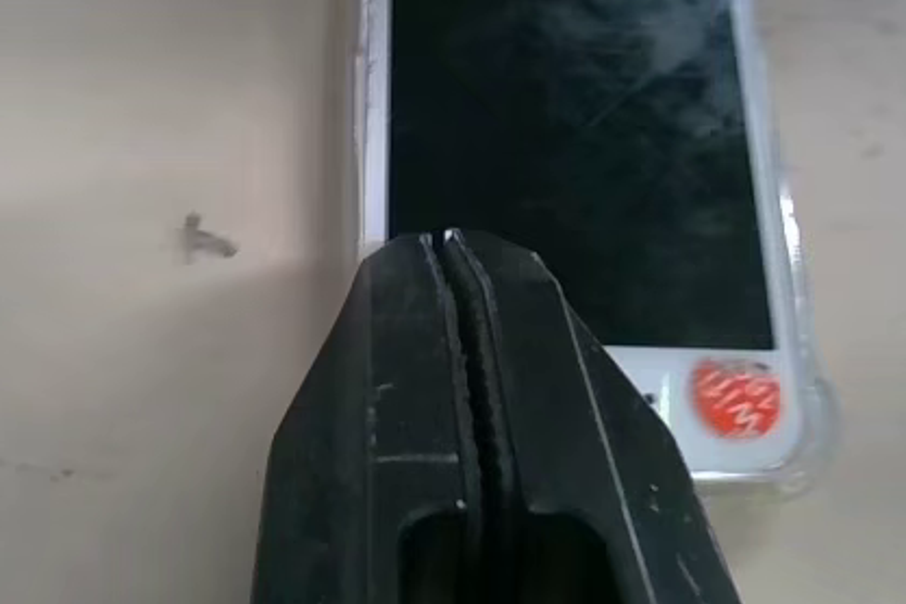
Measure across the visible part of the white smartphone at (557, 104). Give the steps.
Actual size ≈ 5.9 cm
Edge pixels: (352, 136), (764, 72)
Size in pixels = √((764 - 352)² + (136 - 72)²) = 417 px
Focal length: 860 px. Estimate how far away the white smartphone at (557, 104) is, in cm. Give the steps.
Distance = focal length × actual size / size in pixels = 860 × 5.9 / 417 = 12.2 cm
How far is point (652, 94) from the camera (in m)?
0.12
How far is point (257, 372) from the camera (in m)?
0.11
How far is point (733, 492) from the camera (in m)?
0.11
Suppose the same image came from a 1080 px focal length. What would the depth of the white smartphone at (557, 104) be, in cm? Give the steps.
Distance = focal length × actual size / size in pixels = 1080 × 5.9 / 417 = 15.3 cm
